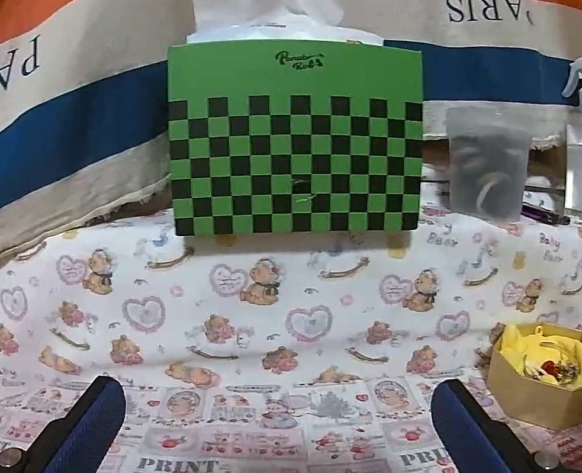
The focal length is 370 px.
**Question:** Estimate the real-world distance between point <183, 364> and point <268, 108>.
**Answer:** roughly 8.4 inches

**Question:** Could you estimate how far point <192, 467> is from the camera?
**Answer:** roughly 7.5 inches

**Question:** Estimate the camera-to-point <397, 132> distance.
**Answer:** roughly 9.3 inches

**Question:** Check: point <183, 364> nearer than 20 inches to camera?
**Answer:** yep

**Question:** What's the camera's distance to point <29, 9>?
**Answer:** roughly 7.7 inches

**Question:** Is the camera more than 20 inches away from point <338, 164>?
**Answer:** nope

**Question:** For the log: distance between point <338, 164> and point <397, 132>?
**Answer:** roughly 1.9 inches

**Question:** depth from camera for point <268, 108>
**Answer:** roughly 8.8 inches

